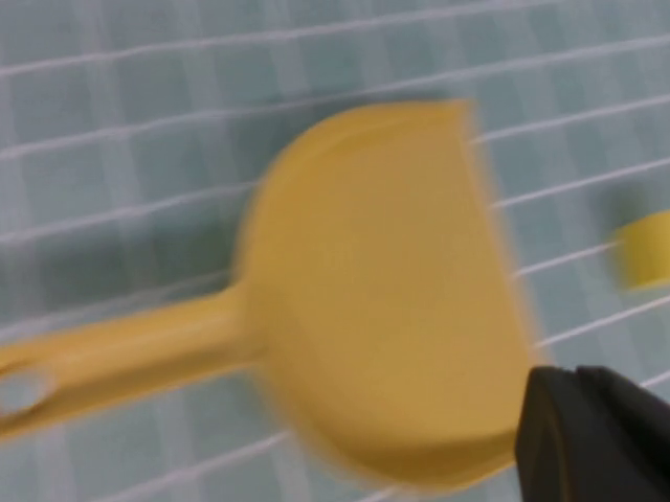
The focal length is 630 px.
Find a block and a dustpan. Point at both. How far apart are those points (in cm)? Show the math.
Block: pixel (644, 250), depth ≈ 35.0 cm
Dustpan: pixel (387, 294), depth ≈ 33.1 cm
Difference across the image ≈ 14.4 cm
Depth difference = 35.0 - 33.1 = 1.9 cm
Straight-line distance = √(difference across the image² + depth difference²) = √(14.4² + 1.9²) = 14.5 cm
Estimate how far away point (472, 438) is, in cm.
32.2
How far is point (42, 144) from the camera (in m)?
0.301
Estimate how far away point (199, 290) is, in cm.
30.2
